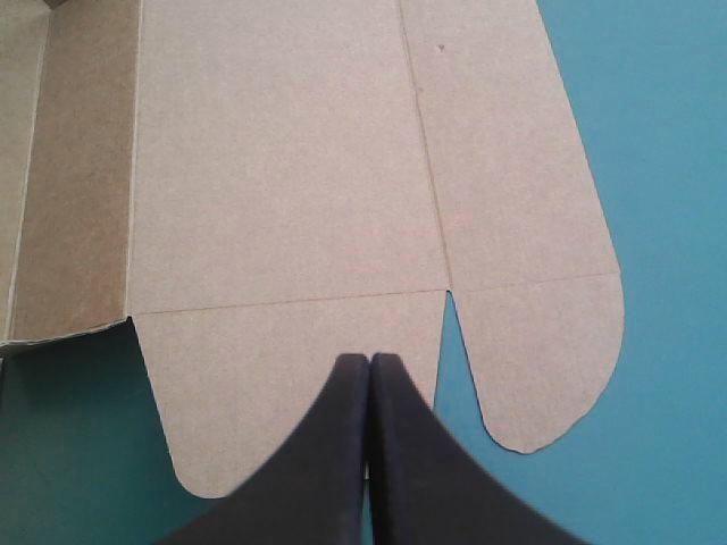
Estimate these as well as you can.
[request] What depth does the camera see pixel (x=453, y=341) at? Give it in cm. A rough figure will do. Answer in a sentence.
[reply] Pixel (x=453, y=341) is at a depth of 32 cm.
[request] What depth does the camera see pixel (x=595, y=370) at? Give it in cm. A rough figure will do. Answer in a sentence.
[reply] Pixel (x=595, y=370) is at a depth of 31 cm.
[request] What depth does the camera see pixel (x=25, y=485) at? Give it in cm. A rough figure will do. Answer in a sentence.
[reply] Pixel (x=25, y=485) is at a depth of 30 cm.
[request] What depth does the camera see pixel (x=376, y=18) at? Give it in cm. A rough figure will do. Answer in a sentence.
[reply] Pixel (x=376, y=18) is at a depth of 42 cm.
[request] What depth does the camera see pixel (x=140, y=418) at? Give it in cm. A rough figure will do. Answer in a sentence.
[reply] Pixel (x=140, y=418) is at a depth of 31 cm.
